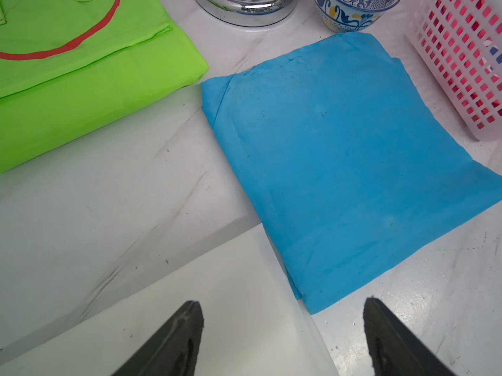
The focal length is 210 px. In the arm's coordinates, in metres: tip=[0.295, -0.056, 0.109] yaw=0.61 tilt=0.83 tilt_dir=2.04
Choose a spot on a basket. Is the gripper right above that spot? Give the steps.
Basket: pixel (501, 73)
Where the gripper would land: (259, 290)
Offset right in the image: about 0.229 m
Offset up in the image: about 0.181 m
Image right, in the arm's axes = (cos(yaw), sin(yaw)) = (cos(0.61), sin(0.61)) = (0.820, 0.573)
Image up, in the arm's axes = (-sin(yaw), cos(yaw)) = (-0.573, 0.820)
Move = offset right * image right + offset up * image up = 0.229 * (0.820, 0.573) + 0.181 * (-0.573, 0.820) = (0.084, 0.280) m
Goal = tip + move = (0.295, -0.056) + (0.084, 0.280) = (0.379, 0.224) m
Distance to move = sqrt(0.084^2 + 0.280^2) = 0.292 m
Lined up (within 0.02 m)? 0.292 >= 0.02, so no
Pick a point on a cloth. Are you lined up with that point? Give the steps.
Cloth: pixel (360, 181)
Where the gripper would land: (259, 290)
Offset right in the image: about 0.094 m
Offset up in the image: about 0.088 m
Image right, in the arm's axes = (cos(yaw), sin(yaw)) = (cos(0.61), sin(0.61)) = (0.820, 0.573)
Image up, in the arm's axes = (-sin(yaw), cos(yaw)) = (-0.573, 0.820)
Move = offset right * image right + offset up * image up = 0.094 * (0.820, 0.573) + 0.088 * (-0.573, 0.820) = (0.027, 0.126) m
Goal = tip + move = (0.295, -0.056) + (0.027, 0.126) = (0.322, 0.070) m
Distance to move = sqrt(0.027^2 + 0.126^2) = 0.129 m
Lined up (within 0.02 m)? 0.129 >= 0.02, so no
